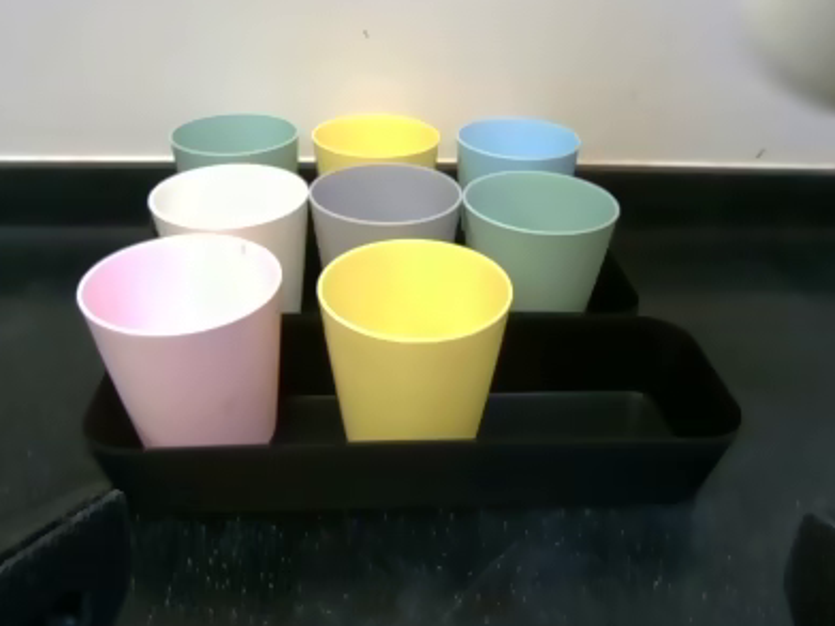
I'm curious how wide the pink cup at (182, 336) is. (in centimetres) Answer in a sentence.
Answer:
The pink cup at (182, 336) is approximately 6.7 cm in width.
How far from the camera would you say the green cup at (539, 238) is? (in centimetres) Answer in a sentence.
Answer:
Measured from the camera, the green cup at (539, 238) is 33.4 cm away.
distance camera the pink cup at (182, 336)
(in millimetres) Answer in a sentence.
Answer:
The pink cup at (182, 336) sits 242 mm from the camera.
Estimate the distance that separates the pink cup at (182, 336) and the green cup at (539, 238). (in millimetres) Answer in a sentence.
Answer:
Taking depth into account, the pink cup at (182, 336) and the green cup at (539, 238) are 173 mm apart.
